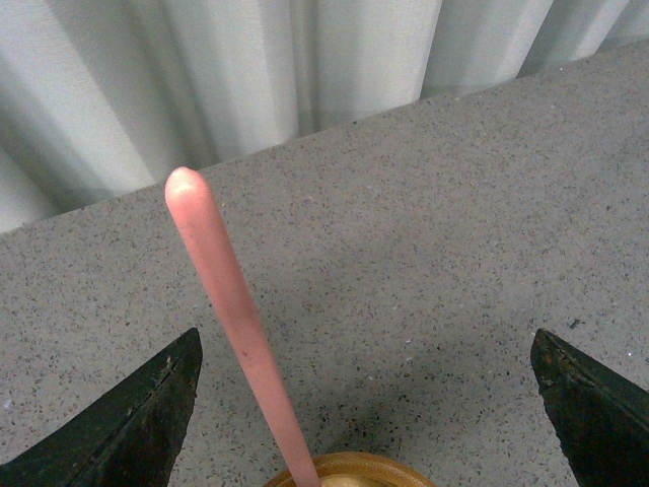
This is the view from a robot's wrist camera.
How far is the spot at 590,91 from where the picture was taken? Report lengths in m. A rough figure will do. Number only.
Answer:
0.39
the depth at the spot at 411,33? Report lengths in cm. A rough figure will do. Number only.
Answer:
32
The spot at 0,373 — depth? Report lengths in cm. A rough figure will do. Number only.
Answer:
25
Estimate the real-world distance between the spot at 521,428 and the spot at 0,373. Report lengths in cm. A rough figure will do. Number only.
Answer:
33
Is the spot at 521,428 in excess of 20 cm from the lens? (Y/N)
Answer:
Y
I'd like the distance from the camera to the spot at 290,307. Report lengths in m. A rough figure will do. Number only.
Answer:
0.28
